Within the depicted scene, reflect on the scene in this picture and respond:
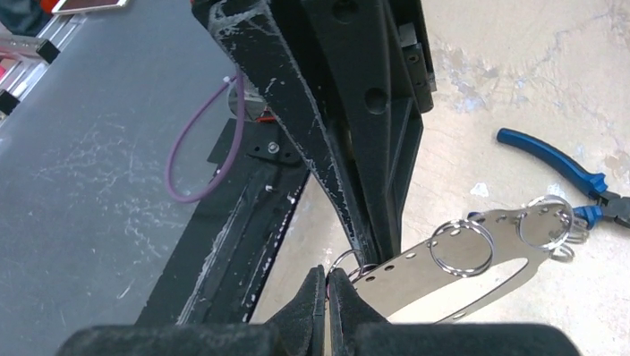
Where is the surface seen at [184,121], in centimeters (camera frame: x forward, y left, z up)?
(52.2, 17.1, 7.4)

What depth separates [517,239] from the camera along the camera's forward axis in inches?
5.93

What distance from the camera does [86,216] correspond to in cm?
48.1

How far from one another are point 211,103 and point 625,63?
489 mm

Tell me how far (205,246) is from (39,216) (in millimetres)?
246

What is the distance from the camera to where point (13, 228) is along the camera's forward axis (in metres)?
0.501

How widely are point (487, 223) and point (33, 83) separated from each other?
2.458 feet

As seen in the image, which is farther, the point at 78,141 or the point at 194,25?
the point at 194,25

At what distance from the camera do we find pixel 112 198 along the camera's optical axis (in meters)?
0.485

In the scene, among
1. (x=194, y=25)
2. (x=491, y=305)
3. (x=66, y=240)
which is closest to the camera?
(x=491, y=305)

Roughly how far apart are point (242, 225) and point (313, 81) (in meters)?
0.310

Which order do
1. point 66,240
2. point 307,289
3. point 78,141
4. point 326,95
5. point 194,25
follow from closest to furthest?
point 307,289 < point 326,95 < point 66,240 < point 78,141 < point 194,25

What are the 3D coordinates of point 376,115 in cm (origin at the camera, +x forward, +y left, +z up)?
(13.5, -2.1, 2.1)

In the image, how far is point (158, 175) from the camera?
1.594 ft

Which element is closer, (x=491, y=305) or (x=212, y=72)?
(x=491, y=305)

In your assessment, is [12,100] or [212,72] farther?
[12,100]

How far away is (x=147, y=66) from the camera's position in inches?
23.63

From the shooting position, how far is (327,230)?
40.0 cm

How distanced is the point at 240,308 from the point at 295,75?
11.92 inches

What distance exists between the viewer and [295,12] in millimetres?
124

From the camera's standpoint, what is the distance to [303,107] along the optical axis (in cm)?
13.8

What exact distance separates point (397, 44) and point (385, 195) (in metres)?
0.056

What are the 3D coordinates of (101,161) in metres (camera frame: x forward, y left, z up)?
(0.523, 0.281, 0.021)
